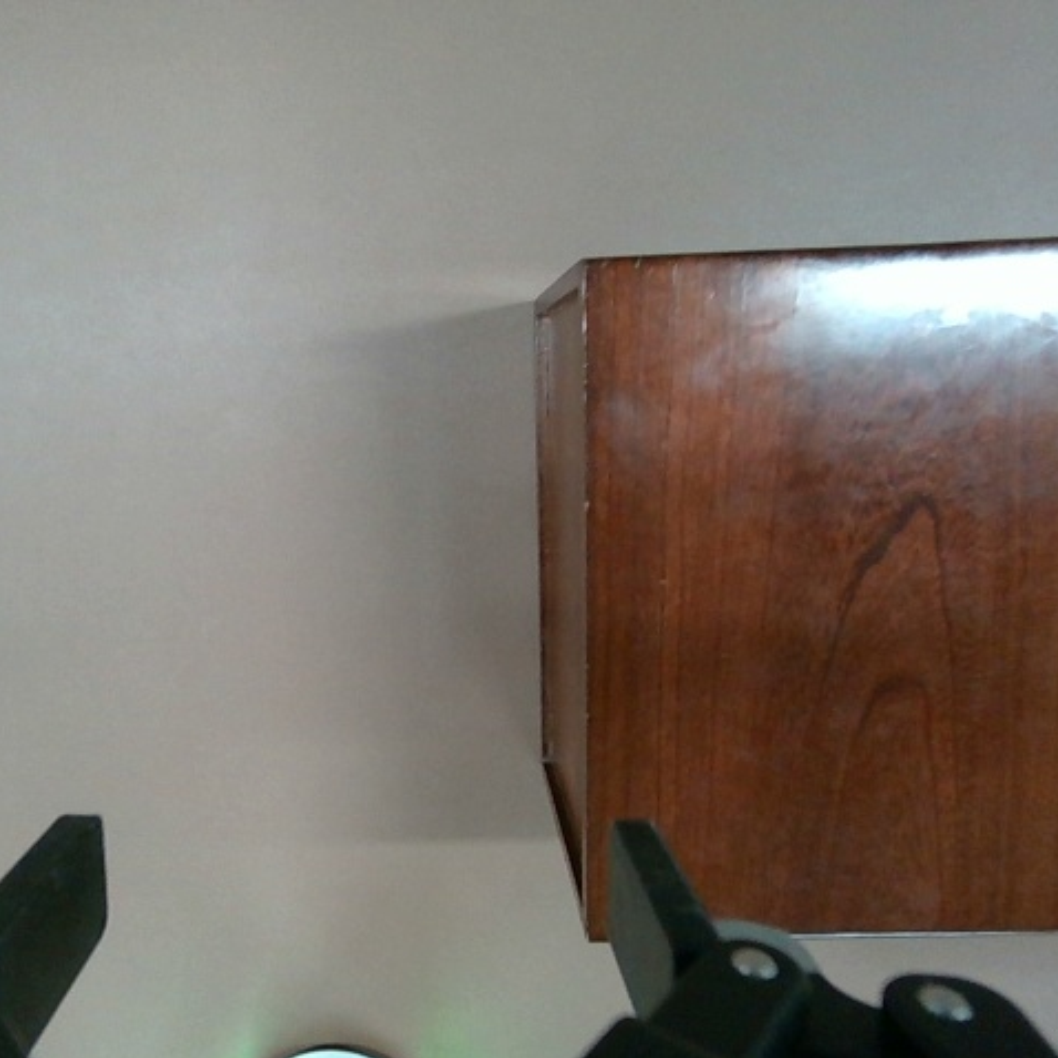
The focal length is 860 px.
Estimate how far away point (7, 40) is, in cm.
57.4
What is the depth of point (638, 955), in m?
0.13
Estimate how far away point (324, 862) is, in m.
0.68
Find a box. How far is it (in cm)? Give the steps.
Pixel: (822, 574)
Edge pixels: (821, 254), (835, 931)
Apparent size = sqrt((835 - 821)^2 + (931 - 254)^2) = 677 px
Physical size ≈ 33.7 cm
Distance = focal length * physical size / apparent size = 860 * 33.7 / 677 = 42.8 cm
